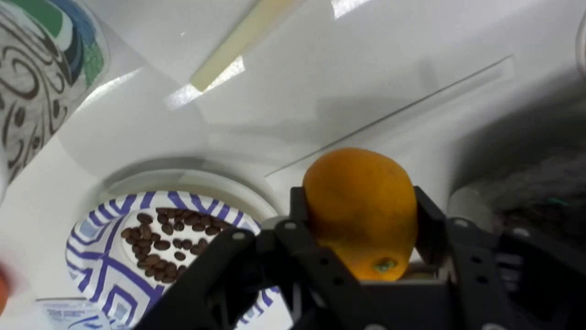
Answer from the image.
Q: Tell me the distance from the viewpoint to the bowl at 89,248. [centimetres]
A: 23.0
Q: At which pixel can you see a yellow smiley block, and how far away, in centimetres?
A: no yellow smiley block in this image
